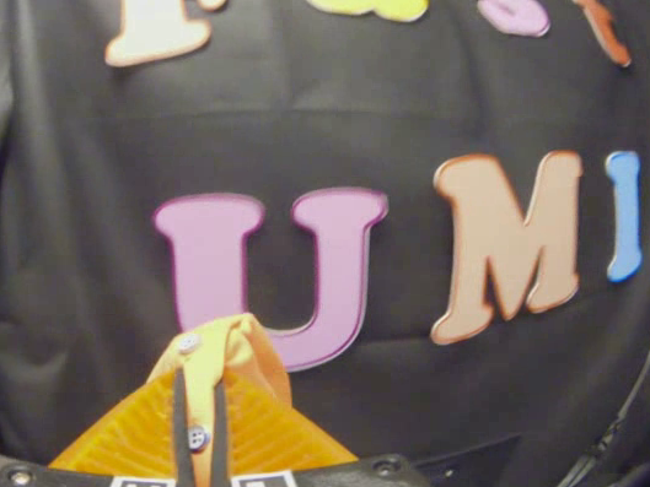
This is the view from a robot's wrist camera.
need distance the point at (266, 191) to the point at (182, 69)
Use cm. No need to be exact.

23 cm.

what's the real distance the point at (274, 459) to the point at (164, 10)
Use cm. No need to be exact.

63 cm.

How far are the point at (512, 90) and the point at (311, 341) from each other (cm)? No need to be exact.

55 cm.

